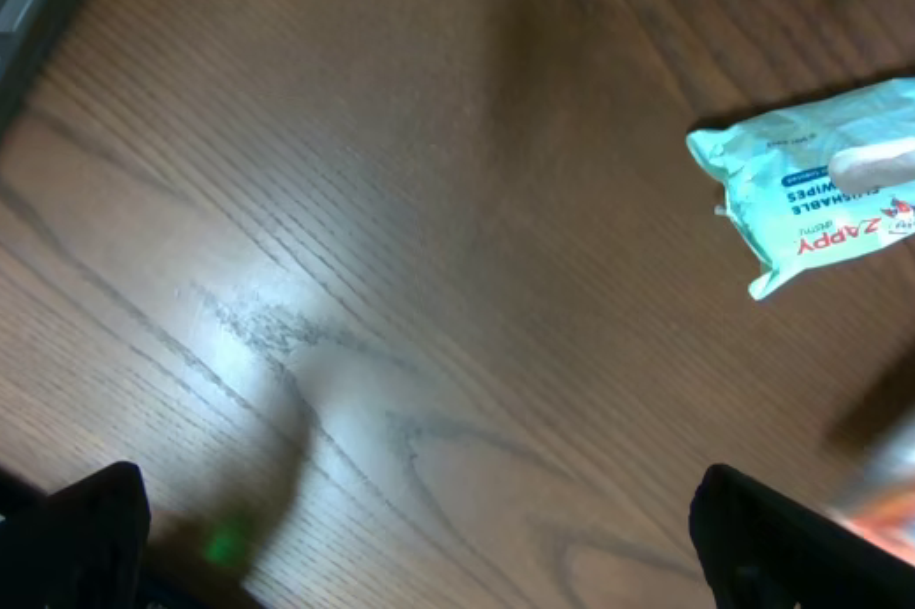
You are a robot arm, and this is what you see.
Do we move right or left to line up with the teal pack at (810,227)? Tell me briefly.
My answer: right.

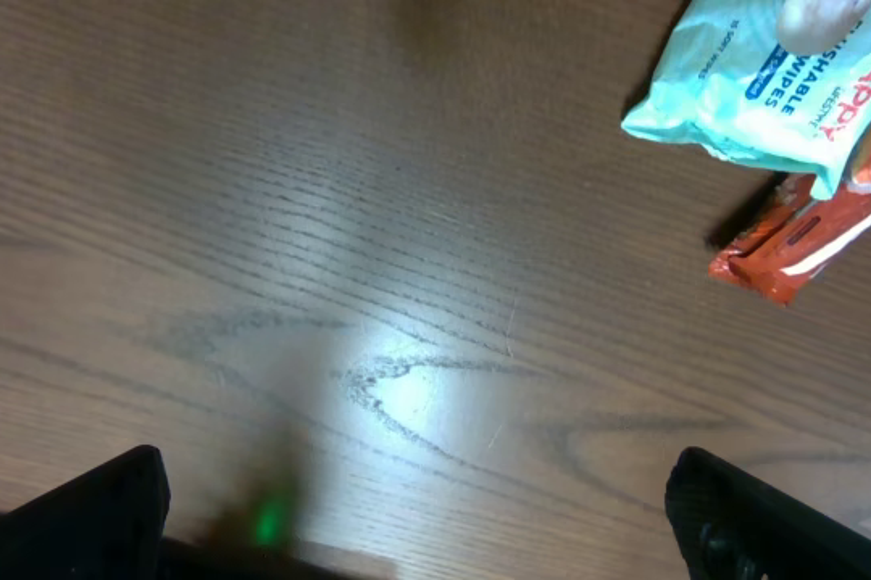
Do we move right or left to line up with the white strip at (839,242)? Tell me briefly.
My answer: right.

